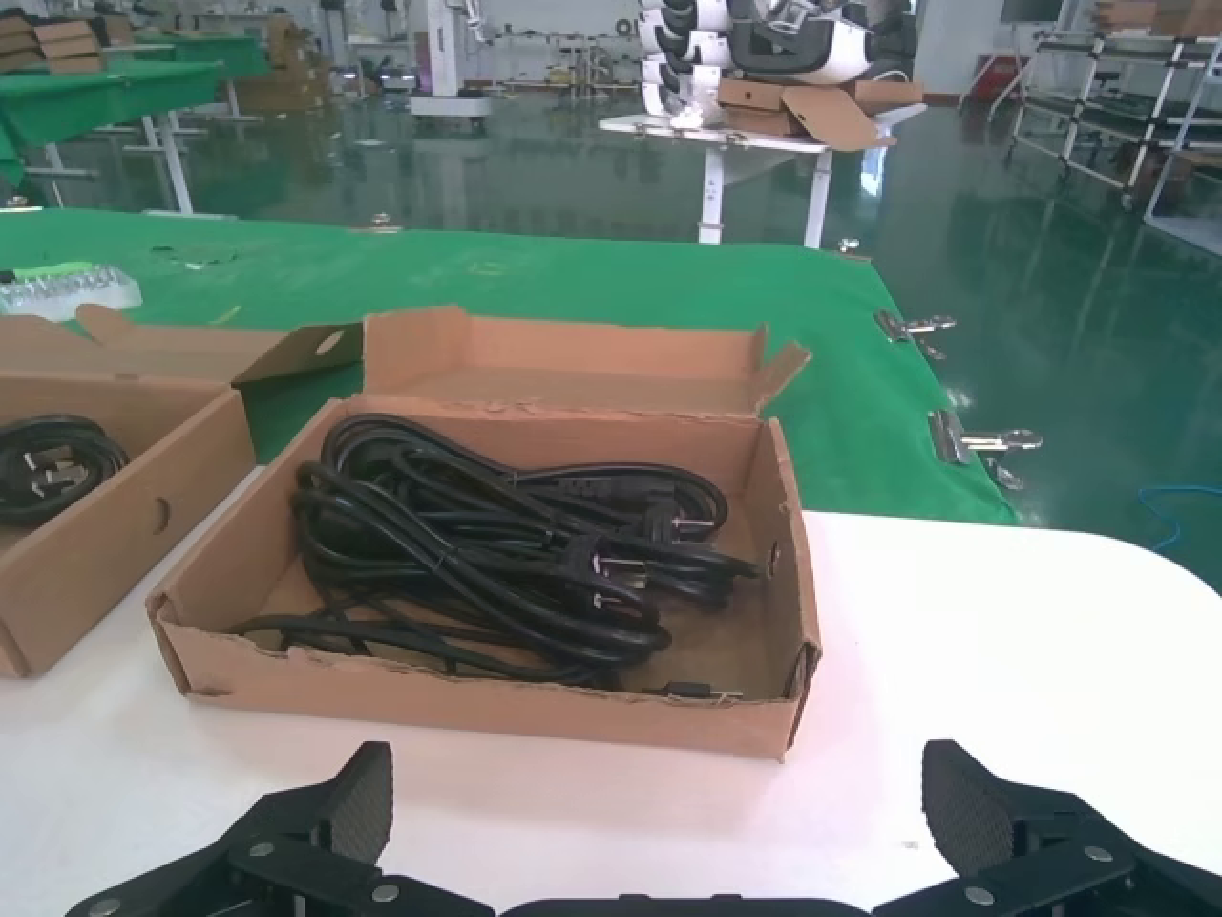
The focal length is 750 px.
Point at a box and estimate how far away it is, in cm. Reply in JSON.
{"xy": [499, 371], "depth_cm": 57.7}
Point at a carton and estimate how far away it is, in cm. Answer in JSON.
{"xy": [783, 109], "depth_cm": 155.9}
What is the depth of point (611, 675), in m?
0.300
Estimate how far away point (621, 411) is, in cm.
41.1
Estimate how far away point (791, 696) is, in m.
0.260
